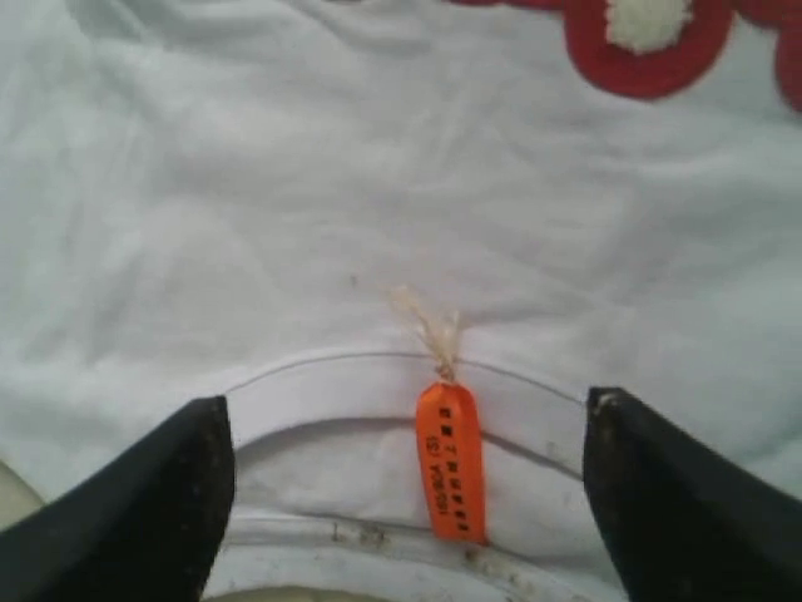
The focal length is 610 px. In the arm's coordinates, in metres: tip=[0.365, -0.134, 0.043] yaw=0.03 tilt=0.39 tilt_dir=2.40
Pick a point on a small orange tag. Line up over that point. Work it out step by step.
Small orange tag: pixel (451, 462)
Spot straight below the gripper: (461, 369)
Offset right in the picture ~ -0.001 m
Offset up in the picture ~ -0.024 m
Picture right, in the arm's axes = (cos(yaw), sin(yaw)) = (cos(0.03), sin(0.03)) = (1.000, 0.030)
Picture up, in the arm's axes = (-sin(yaw), cos(yaw)) = (-0.030, 1.000)
Move = offset right * picture right + offset up * picture up = -0.001 * (1.000, 0.030) + (-0.024) * (-0.030, 1.000) = (0.000, -0.024) m
Goal = tip + move = (0.365, -0.134) + (0.000, -0.024) = (0.365, -0.158) m
Length of the move = sqrt(0.000**2 + (-0.024)**2) = 0.024 m
Lined up before moving (within 0.02 m)? 0.024 >= 0.02, so no
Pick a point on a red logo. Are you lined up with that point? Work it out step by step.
Red logo: pixel (647, 44)
Spot straight below the gripper: (461, 369)
Offset right in the picture ~ 0.046 m
Offset up in the picture ~ 0.086 m
Picture right, in the arm's axes = (cos(yaw), sin(yaw)) = (cos(0.03), sin(0.03)) = (1.000, 0.030)
Picture up, in the arm's axes = (-sin(yaw), cos(yaw)) = (-0.030, 1.000)
Move = offset right * picture right + offset up * picture up = 0.046 * (1.000, 0.030) + 0.086 * (-0.030, 1.000) = (0.043, 0.087) m
Goal = tip + move = (0.365, -0.134) + (0.043, 0.087) = (0.408, -0.047) m
Length of the move = sqrt(0.043**2 + 0.087**2) = 0.097 m
Lined up (within 0.02 m)? 0.097 >= 0.02, so no
